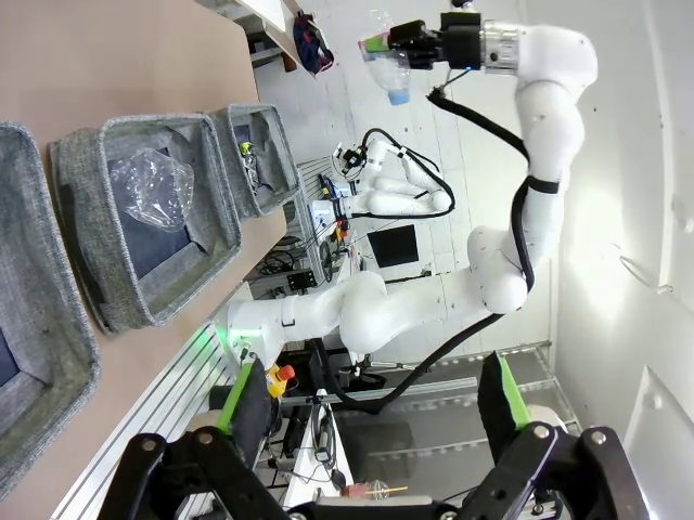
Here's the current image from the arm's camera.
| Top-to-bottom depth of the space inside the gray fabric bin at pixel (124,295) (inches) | 3in |
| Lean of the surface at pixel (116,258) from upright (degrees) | 6° |
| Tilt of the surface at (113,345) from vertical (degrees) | 90° |
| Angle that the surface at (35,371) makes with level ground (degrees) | 16° |
